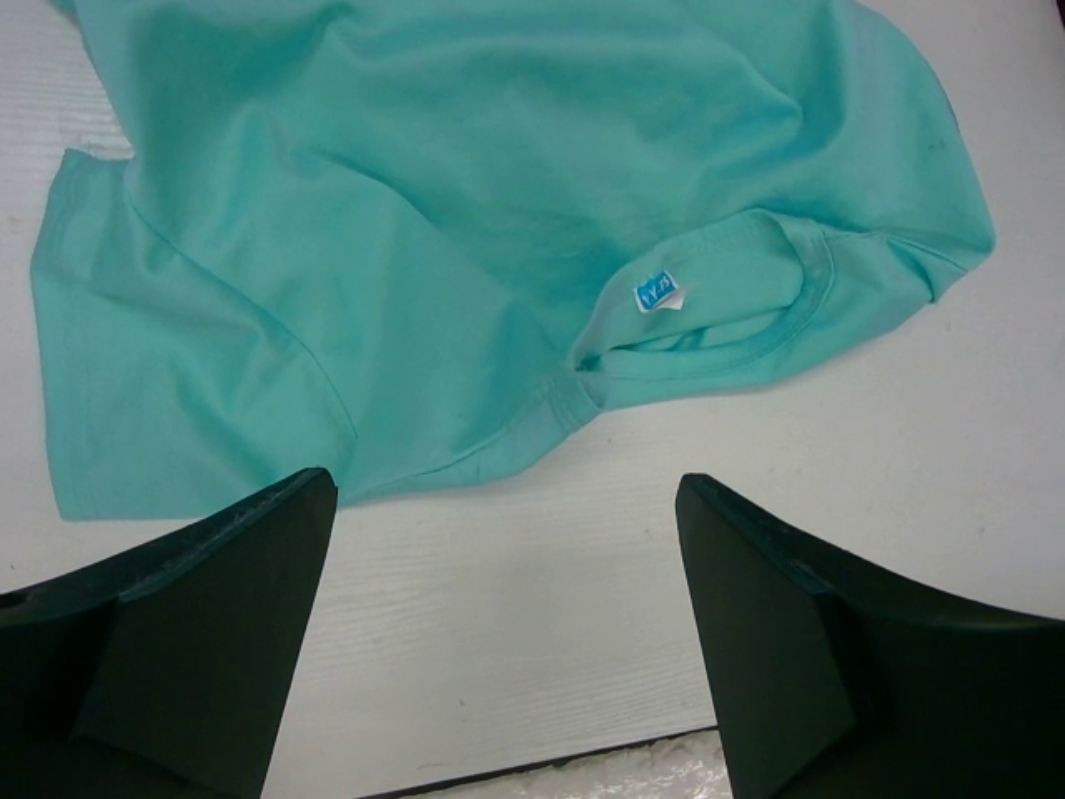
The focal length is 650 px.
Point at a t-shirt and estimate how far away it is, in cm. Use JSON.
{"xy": [466, 217], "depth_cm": 30.5}
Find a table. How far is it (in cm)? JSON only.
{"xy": [549, 615], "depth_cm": 34.2}
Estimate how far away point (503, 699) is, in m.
0.341
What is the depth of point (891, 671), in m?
0.061
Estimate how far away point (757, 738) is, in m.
0.096
